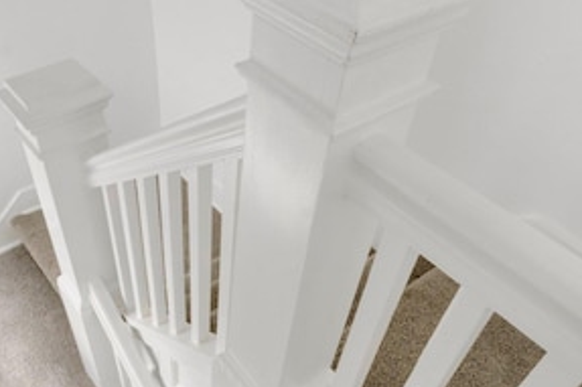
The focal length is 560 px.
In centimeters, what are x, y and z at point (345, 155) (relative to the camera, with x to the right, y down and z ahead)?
(5, -4, 61)

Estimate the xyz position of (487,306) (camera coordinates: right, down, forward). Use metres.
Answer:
(0.20, 0.12, 0.59)

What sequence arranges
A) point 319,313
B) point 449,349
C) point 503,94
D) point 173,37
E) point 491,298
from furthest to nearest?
point 173,37
point 503,94
point 319,313
point 449,349
point 491,298

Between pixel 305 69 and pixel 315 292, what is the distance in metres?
0.33

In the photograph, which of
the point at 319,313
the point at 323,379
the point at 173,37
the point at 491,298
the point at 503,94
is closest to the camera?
the point at 491,298

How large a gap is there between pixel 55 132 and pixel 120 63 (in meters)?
1.57

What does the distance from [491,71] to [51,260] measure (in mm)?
1839

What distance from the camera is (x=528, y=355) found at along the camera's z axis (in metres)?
1.54

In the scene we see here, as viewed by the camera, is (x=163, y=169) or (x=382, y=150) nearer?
(x=382, y=150)

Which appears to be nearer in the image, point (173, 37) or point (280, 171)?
point (280, 171)

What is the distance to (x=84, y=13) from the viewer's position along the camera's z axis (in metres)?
2.31

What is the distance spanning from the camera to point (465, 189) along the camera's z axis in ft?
1.85

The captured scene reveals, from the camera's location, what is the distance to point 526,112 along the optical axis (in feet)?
4.82

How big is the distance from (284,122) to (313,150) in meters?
0.05

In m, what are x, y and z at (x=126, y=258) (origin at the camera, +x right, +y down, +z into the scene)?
(-0.43, 0.17, 1.38)

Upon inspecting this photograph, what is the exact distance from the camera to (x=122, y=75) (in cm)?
260

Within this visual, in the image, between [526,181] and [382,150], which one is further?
[526,181]

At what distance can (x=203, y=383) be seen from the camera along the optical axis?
1376 millimetres

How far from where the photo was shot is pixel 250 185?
74cm

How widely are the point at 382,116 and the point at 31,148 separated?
83cm

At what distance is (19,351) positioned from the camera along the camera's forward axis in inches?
85.9

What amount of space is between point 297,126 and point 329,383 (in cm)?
56

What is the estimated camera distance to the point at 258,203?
2.42 ft
